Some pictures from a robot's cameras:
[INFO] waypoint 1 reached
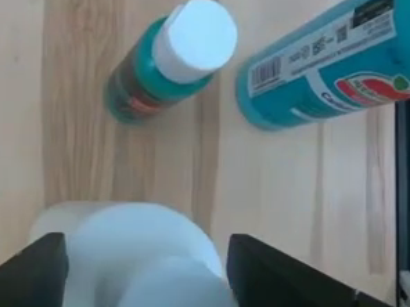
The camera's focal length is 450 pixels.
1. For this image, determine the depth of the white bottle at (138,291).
8.7 centimeters
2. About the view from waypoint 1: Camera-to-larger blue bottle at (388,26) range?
17.8 centimeters
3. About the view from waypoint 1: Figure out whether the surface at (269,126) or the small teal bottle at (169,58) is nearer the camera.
the small teal bottle at (169,58)
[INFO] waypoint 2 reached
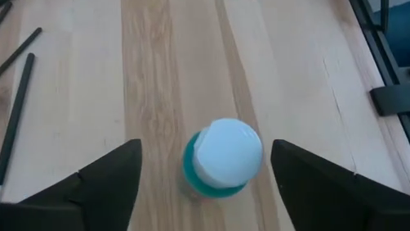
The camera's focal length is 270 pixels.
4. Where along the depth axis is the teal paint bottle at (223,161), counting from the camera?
10.3 centimeters
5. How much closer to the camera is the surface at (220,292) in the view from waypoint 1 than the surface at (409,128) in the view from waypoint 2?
14.5 centimeters
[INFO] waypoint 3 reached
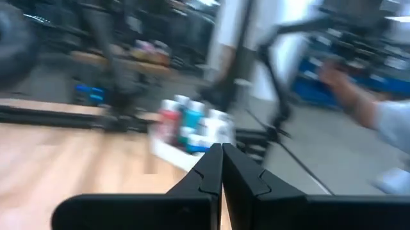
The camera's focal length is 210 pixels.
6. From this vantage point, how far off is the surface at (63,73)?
382.0 centimeters
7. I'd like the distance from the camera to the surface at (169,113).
55.9 centimeters
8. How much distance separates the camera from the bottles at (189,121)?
58.6 centimeters
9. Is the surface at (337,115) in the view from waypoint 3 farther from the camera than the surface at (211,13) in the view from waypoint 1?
yes
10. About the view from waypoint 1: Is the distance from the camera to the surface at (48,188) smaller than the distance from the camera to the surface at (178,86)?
no
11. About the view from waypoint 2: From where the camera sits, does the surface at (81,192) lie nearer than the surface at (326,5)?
yes
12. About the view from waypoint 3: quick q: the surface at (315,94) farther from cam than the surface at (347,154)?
yes
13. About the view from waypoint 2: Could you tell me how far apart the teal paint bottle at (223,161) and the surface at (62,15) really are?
21.3 centimeters
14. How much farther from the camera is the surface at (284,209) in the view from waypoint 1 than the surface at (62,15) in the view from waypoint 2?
6.2 centimeters
